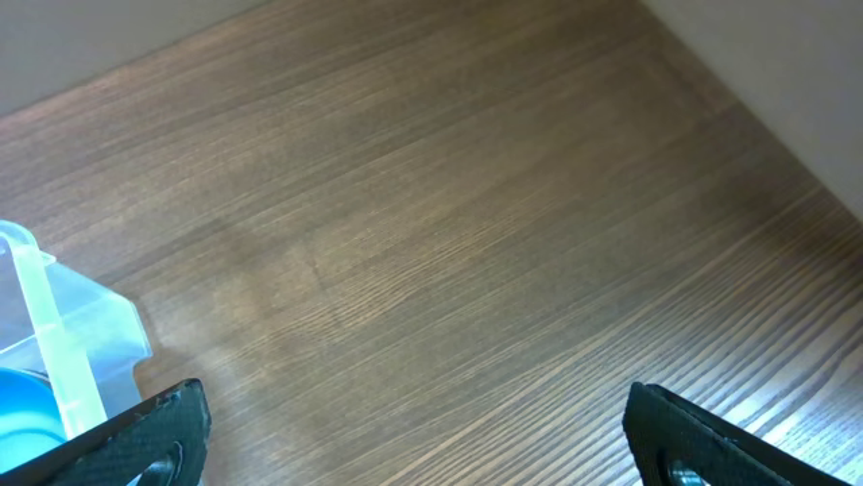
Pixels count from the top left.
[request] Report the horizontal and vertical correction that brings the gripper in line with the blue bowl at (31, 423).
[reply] Left by 281 mm; down by 173 mm.
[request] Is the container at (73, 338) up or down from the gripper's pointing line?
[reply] Down.
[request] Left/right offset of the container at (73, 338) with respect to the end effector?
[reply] Left by 225 mm.
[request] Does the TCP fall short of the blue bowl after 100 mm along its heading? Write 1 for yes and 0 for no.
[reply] 1
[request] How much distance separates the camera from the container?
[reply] About 274 mm.
